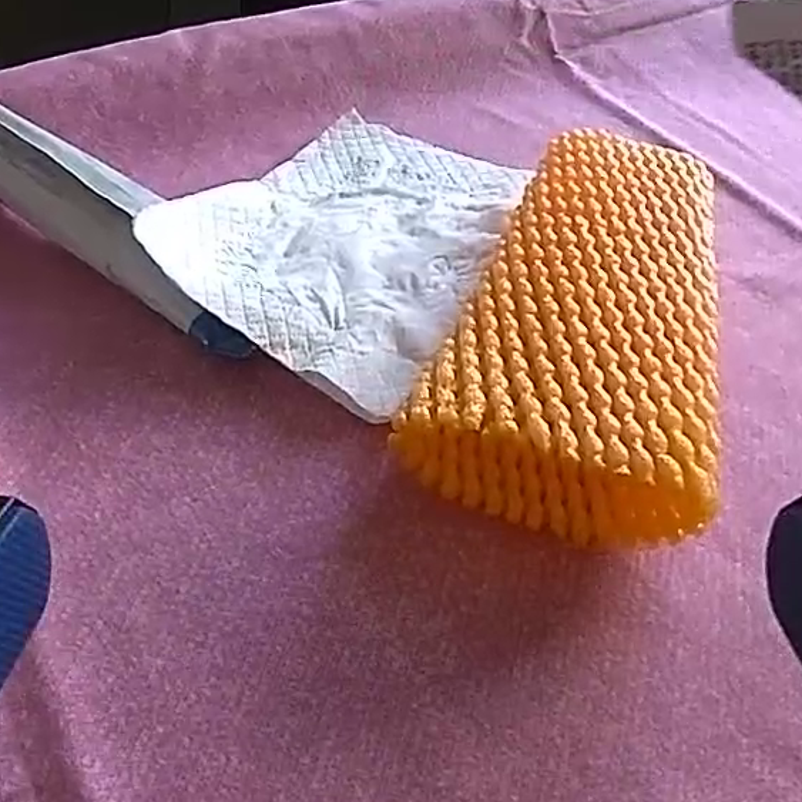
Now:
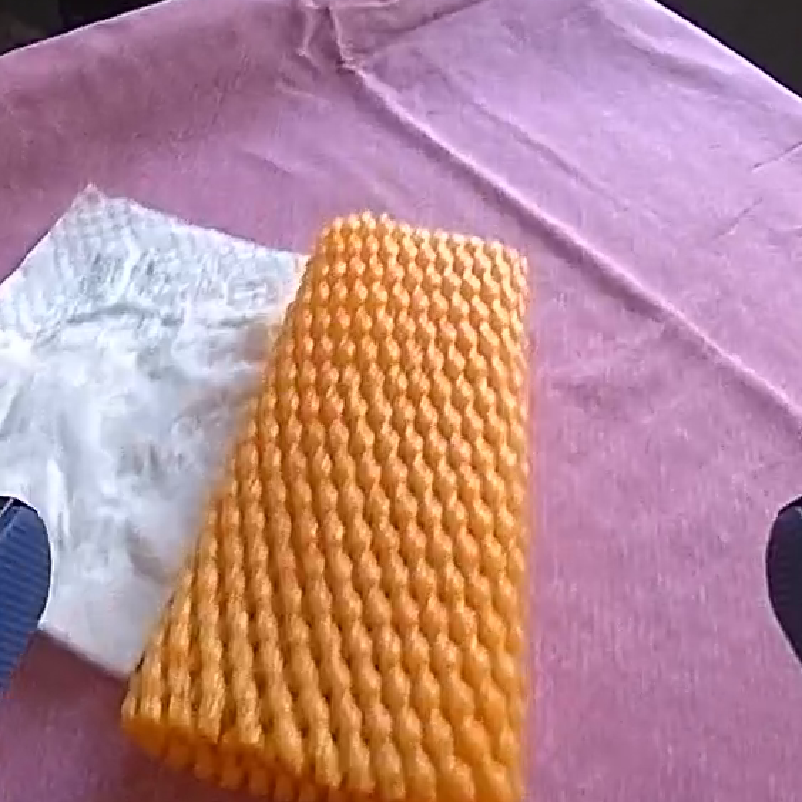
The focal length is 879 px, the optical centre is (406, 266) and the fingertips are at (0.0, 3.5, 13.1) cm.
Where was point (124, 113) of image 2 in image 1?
[379, 66]
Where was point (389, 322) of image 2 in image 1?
[608, 200]
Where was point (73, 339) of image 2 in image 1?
[344, 203]
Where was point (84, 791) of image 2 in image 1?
[336, 513]
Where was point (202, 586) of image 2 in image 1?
[464, 341]
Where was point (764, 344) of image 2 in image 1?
out of view
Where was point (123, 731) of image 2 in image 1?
[387, 450]
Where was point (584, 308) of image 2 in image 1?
[753, 231]
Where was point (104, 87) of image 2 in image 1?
[363, 44]
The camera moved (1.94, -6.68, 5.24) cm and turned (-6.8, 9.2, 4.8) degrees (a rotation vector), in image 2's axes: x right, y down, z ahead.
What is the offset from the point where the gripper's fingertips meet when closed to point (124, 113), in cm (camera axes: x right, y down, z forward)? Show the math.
Same point in image 1: (379, 66)
Lens distortion: small
Without the rotation = (379, 66) rotated by (6.8, -9.2, -4.8) degrees = (210, -43)
Parallax in y = -43 - 113 = -156 px
Pixels from centre = -43 - 266 = -309 px
Depth = (focal length * move down - pixels from centre * move ahead) / parallax = (879 * (-6.68) - (-309) * 5.24) / (-156) = (-5871.72 - (-1619.16)) / (-156) = -4252.56 / (-156) = 27.3 cm
Right of the camera ≈ -9.1 cm
Down from the camera ≈ -5.0 cm
From the fingertips = (right, down, depth) - fingertips = (-9.1, -5.0, 27.3) - (0.0, 3.5, 13.1) = (-9.1, -8.5, 14.2) cm
Between the fingers? no
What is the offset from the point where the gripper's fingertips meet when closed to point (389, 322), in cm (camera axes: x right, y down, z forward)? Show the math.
Same point in image 1: (608, 200)
Lens distortion: small
Without the rotation = (608, 200) rotated by (6.8, -9.2, -4.8) degrees = (455, 85)
Parallax in y = 85 - 322 = -237 px
Pixels from centre = 85 - 266 = -181 px
Depth = (focal length * move down - pixels from centre * move ahead) / parallax = (879 * (-6.68) - (-181) * 5.24) / (-237) = (-5871.72 - (-948.44)) / (-237) = -4923.28 / (-237) = 20.8 cm
Right of the camera = (x - centre x) * depth / focal length = (389 - 406) * 20.8 / 879 = -0.4 cm
Down from the camera = (y - centre y) * depth / focal length = (322 - 266) * 20.8 / 879 = 1.3 cm
From the fingertips = (right, down, depth) - fingertips = (-0.4, 1.3, 20.8) - (0.0, 3.5, 13.1) = (-0.4, -2.2, 7.7) cm
Between the fingers? no
